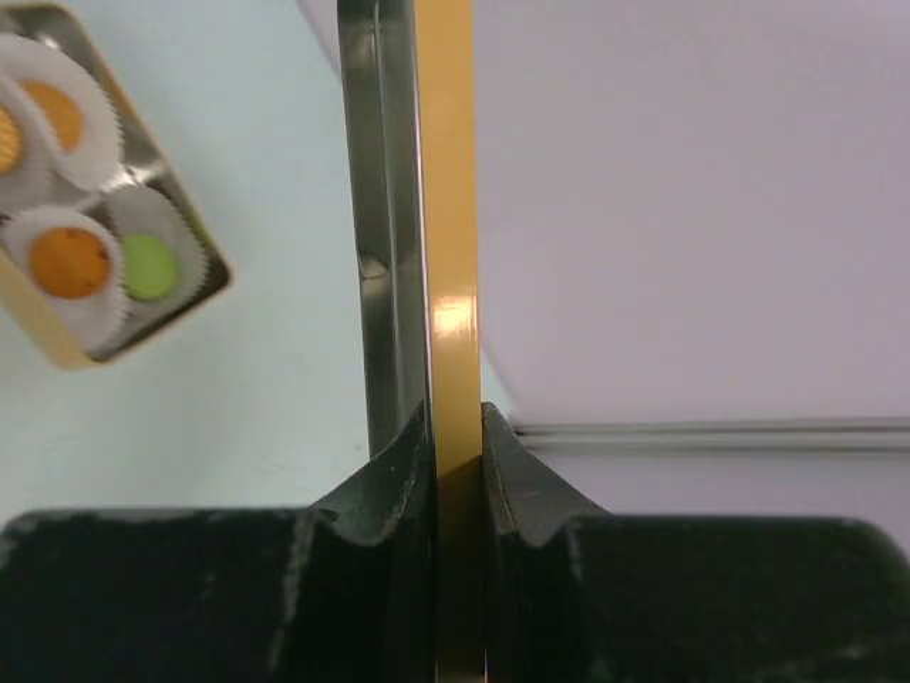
Question: Which way does the orange cookie at <67, 259> need to move, left or right, to be horizontally centred in the photo?
Answer: right

Question: Is the green cookie at <152, 269> too wide for a parallel gripper with a 0.6 inches stroke? Reply YES or NO.
Answer: YES

Question: To be centred horizontally in the shot, must the white paper liner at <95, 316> move to the right or to the left?
Answer: right

